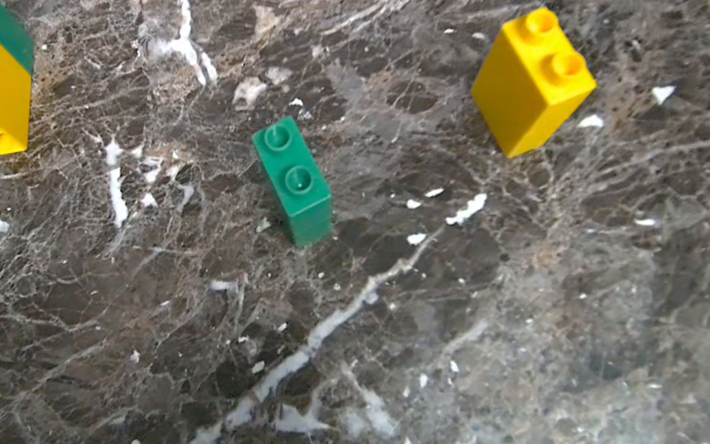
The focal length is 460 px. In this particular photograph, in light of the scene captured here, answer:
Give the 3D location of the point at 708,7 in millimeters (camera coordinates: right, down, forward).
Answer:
(136, -79, 225)

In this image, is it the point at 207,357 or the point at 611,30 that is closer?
the point at 207,357

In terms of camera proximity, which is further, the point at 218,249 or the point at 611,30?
the point at 611,30

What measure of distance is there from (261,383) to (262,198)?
2.74 inches

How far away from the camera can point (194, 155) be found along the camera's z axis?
0.195m

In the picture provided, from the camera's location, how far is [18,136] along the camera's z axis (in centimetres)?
18.5

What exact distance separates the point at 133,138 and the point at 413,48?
13.0 centimetres

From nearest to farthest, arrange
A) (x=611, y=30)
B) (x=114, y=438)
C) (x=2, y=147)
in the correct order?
(x=114, y=438) → (x=2, y=147) → (x=611, y=30)

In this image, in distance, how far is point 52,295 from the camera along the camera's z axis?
17.3 cm

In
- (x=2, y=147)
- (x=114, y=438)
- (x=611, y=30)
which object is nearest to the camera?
(x=114, y=438)

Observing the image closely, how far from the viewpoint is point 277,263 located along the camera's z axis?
18.4 centimetres

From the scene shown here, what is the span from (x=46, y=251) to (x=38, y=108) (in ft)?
0.226

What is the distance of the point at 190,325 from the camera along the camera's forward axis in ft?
0.571

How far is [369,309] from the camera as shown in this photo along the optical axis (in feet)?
0.593

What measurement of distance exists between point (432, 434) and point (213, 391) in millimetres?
80

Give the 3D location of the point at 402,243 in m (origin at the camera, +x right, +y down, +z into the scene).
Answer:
(0.016, 0.008, 0.189)

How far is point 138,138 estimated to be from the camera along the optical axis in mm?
196

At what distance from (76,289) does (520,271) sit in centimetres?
17.6

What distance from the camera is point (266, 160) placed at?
0.506 feet

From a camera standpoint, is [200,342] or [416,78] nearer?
[200,342]

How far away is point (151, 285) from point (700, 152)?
0.703 ft

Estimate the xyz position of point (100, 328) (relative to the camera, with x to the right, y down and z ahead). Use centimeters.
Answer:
(-10.4, 4.1, 17.1)

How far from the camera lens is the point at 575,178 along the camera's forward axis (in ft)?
0.659
